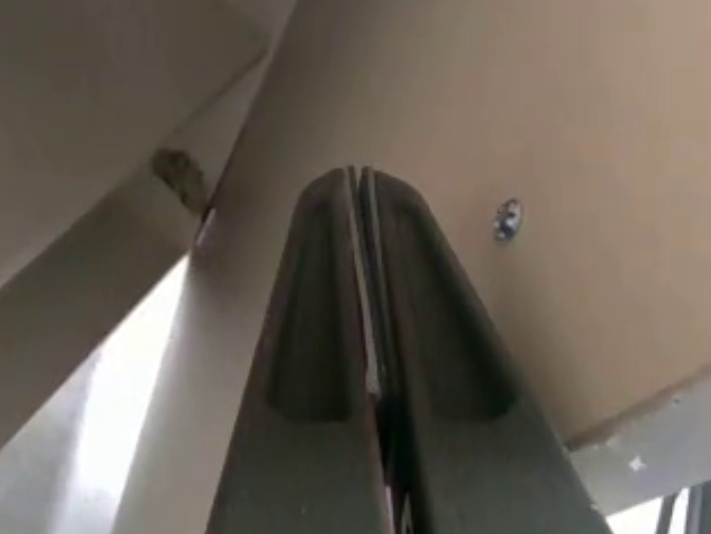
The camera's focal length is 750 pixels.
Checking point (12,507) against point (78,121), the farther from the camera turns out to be point (12,507).
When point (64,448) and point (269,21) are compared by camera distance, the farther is point (64,448).
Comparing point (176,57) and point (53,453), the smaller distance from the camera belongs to point (176,57).
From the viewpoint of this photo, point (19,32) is 16 in away.
